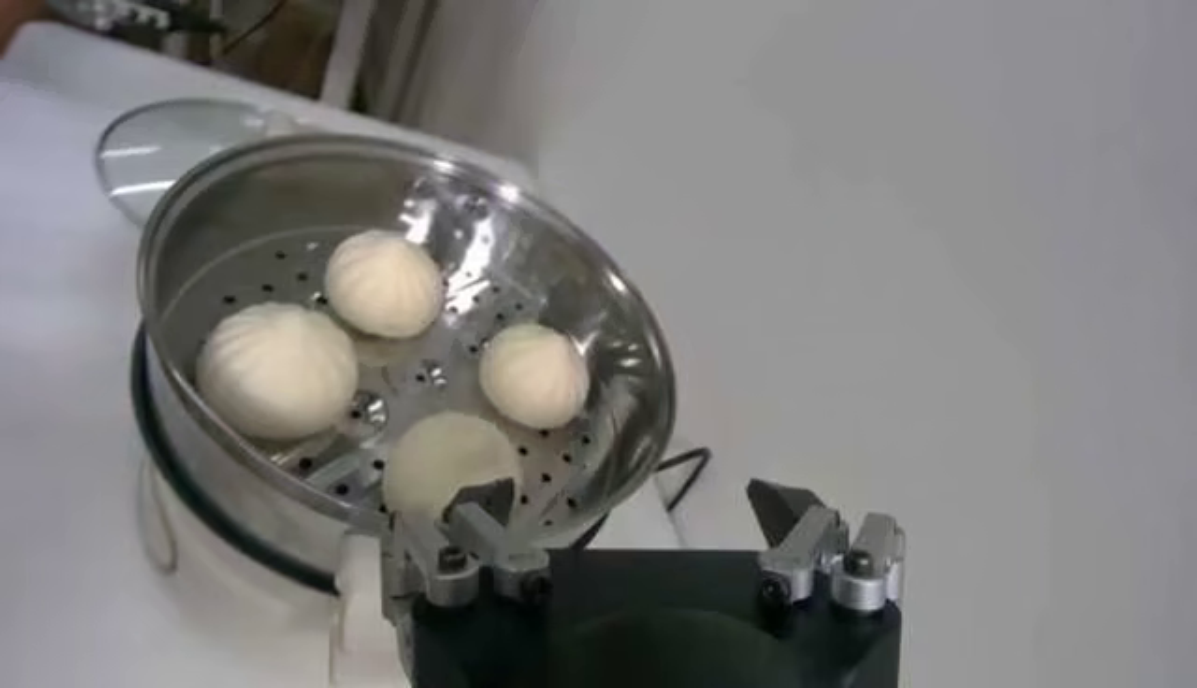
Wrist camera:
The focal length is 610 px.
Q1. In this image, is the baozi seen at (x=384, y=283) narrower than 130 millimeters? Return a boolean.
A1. true

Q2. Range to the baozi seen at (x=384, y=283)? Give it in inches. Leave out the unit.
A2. 15.1

